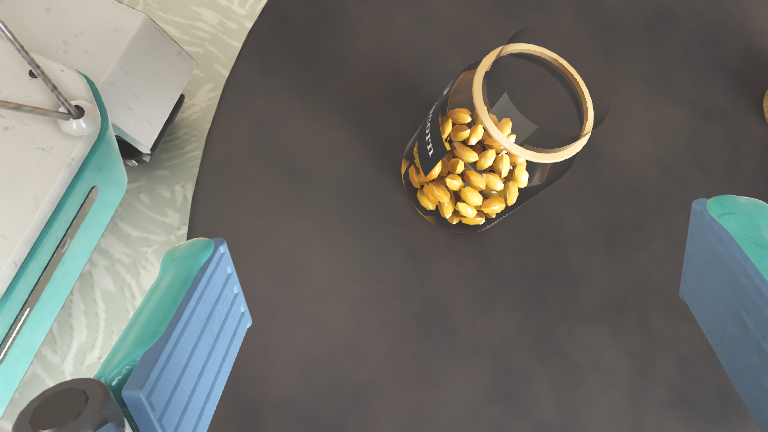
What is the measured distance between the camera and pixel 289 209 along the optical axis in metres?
0.283

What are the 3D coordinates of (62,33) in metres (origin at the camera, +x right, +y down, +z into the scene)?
(-0.276, -0.157, 0.529)

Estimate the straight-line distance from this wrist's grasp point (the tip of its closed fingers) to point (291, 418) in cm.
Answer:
15.0

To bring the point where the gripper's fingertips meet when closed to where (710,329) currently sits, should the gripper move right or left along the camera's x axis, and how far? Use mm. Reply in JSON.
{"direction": "right", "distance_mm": 48}

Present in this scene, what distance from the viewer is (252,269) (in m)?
0.270

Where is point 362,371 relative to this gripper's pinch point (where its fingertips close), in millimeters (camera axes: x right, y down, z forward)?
(-24, 57, 133)

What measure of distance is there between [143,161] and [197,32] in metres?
0.187

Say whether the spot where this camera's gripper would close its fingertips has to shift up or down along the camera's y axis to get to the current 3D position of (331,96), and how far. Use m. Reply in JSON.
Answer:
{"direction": "up", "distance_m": 0.070}

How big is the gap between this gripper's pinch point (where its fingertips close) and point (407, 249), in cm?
15.7

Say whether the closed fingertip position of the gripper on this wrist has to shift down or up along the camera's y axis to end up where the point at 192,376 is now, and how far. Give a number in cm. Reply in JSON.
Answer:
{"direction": "down", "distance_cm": 1.9}

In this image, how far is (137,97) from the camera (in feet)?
1.809

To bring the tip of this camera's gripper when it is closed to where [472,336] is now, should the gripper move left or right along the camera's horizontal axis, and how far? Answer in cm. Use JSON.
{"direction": "right", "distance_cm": 2.6}

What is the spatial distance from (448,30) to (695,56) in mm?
166

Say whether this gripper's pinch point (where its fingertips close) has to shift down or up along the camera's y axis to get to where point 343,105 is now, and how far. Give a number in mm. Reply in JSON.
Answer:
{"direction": "up", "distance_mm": 65}

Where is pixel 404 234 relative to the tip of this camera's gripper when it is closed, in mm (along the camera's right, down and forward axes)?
(-5, -1, 159)

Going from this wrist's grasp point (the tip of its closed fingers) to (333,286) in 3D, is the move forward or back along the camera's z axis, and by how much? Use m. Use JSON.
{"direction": "forward", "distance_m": 0.142}

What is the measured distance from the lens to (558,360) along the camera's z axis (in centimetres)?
29.5

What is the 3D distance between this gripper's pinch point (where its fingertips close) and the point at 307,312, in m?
0.147

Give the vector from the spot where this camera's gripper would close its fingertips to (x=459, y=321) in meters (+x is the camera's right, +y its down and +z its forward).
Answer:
(0.020, 0.039, 0.153)

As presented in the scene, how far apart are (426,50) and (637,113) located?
130 millimetres
